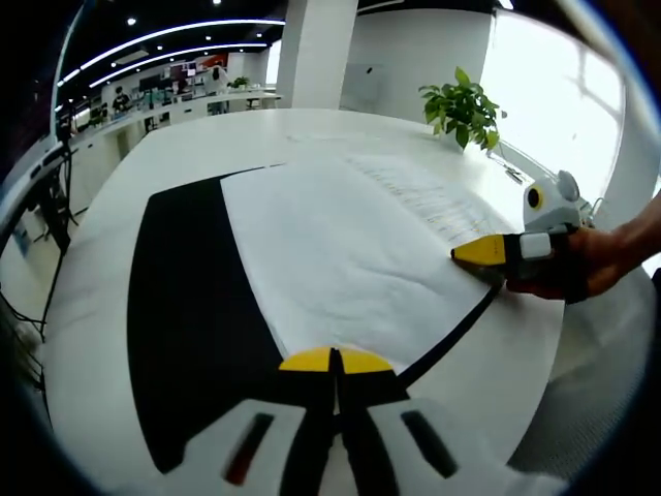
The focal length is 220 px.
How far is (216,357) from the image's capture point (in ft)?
0.350

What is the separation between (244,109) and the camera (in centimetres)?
382.4

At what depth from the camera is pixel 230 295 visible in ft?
0.462

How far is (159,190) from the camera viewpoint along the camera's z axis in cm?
23.3

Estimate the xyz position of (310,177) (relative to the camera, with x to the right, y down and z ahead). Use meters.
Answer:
(-0.031, -0.097, 0.283)

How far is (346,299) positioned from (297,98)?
2892 mm

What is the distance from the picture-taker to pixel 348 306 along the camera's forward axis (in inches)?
5.75

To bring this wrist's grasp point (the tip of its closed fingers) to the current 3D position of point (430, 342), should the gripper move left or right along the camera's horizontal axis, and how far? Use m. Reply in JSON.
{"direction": "right", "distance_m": 0.064}

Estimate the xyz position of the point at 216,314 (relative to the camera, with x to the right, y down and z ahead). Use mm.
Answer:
(-79, 45, 127)

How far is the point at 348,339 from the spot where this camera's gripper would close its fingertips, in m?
0.014

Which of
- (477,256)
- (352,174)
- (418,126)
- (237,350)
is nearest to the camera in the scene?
(237,350)

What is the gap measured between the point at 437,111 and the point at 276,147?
2.415 feet

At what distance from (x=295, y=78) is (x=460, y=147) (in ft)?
7.689

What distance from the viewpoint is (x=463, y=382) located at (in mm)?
110

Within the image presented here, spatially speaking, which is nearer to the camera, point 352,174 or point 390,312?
point 390,312

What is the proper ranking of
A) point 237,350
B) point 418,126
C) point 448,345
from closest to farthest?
point 237,350 < point 448,345 < point 418,126

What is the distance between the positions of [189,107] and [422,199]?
7.469 ft

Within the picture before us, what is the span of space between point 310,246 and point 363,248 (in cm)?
4.6

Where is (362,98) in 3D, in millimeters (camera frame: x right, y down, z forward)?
(451, -2338, 2797)

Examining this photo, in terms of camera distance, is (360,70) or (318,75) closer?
(318,75)

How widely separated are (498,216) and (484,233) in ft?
0.305

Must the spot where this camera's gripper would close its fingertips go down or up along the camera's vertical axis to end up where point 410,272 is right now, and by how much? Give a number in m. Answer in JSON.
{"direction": "up", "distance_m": 0.039}

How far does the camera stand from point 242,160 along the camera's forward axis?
0.321 metres

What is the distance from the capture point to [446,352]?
12.8cm

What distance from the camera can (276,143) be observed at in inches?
16.10

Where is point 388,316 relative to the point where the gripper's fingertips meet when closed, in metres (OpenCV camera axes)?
(0.035, -0.011, 0.027)

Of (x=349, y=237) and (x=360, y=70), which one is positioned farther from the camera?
(x=360, y=70)
